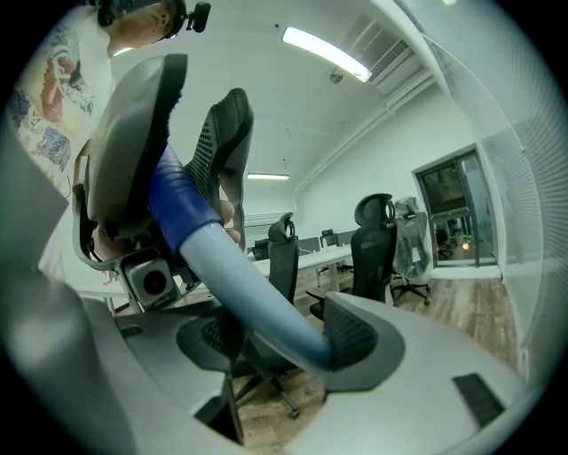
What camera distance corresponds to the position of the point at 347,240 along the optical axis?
100.40 inches

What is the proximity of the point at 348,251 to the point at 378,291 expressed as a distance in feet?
3.77

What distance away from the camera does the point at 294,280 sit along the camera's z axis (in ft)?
2.24

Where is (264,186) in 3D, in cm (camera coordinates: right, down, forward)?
(-87.7, -166.3, 523.1)

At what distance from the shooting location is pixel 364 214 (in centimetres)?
71.3

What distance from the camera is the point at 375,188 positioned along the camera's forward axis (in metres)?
2.58

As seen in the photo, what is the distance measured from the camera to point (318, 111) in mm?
2460

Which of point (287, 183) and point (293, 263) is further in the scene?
point (287, 183)

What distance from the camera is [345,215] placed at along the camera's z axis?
3.46 meters

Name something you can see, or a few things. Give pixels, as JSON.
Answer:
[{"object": "pale blue pole", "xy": [258, 302]}]

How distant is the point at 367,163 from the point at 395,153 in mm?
680

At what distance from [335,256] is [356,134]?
272.3 centimetres

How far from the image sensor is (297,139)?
3349 mm

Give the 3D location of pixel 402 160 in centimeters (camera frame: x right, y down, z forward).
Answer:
(226.7, -129.9, 194.1)

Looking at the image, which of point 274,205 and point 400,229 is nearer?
point 400,229

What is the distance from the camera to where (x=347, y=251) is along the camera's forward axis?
185.0cm

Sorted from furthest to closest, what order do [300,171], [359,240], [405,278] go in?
[300,171], [405,278], [359,240]

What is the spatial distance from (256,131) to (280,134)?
24.73 inches
